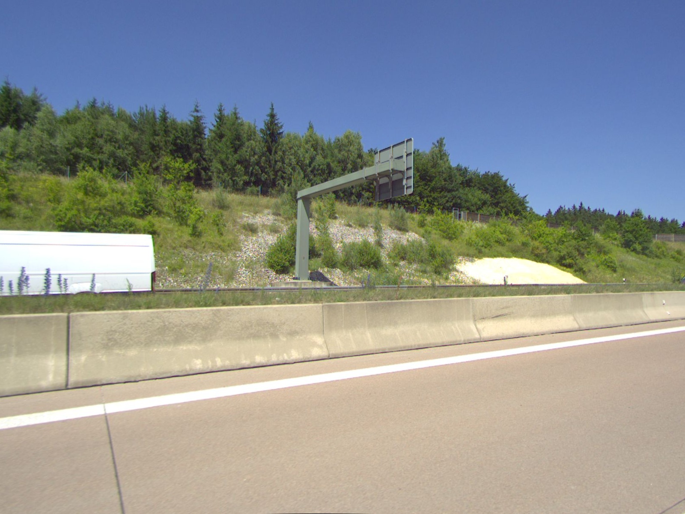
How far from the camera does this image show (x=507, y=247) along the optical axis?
56.5 m

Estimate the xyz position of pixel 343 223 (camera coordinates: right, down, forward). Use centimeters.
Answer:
(3, -377, 4948)

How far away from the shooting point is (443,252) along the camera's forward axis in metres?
44.1

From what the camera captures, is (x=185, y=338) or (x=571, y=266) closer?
(x=185, y=338)

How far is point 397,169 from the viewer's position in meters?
23.2

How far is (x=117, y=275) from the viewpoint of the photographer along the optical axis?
12.7 meters

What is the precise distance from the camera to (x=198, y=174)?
71.4 metres

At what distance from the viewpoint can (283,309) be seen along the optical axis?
20.9 ft

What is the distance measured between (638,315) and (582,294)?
252cm

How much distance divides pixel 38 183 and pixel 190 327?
3507cm

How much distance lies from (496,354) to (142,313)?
536cm

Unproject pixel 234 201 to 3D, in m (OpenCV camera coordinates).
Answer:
(-11.91, -5.93, 45.89)

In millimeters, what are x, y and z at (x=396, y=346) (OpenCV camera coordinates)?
(917, 1485, 7299)

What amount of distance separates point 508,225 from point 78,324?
6391 centimetres

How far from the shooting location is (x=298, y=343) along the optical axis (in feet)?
20.9

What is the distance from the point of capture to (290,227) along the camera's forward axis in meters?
36.9

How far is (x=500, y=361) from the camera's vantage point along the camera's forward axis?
640cm

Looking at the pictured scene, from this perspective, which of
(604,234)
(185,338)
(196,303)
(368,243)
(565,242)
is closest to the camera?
(185,338)

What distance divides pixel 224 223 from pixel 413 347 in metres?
33.1

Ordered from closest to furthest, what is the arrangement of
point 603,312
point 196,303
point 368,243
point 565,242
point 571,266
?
point 196,303, point 603,312, point 368,243, point 571,266, point 565,242

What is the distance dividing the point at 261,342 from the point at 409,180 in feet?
60.5

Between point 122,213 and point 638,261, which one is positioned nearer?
point 122,213

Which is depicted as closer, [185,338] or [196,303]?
[185,338]
